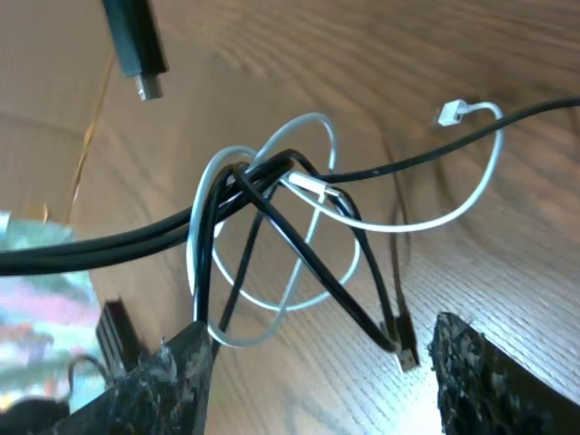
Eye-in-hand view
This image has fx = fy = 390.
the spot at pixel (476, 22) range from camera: 23cm
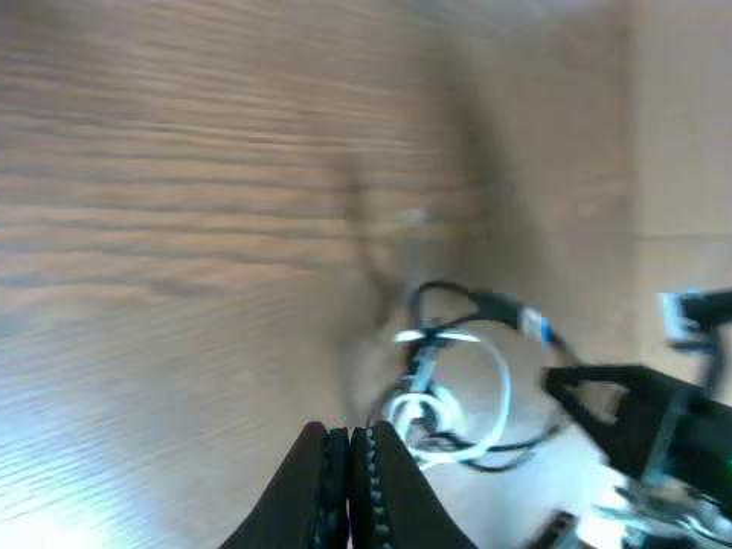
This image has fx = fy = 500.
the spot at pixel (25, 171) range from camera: 21cm
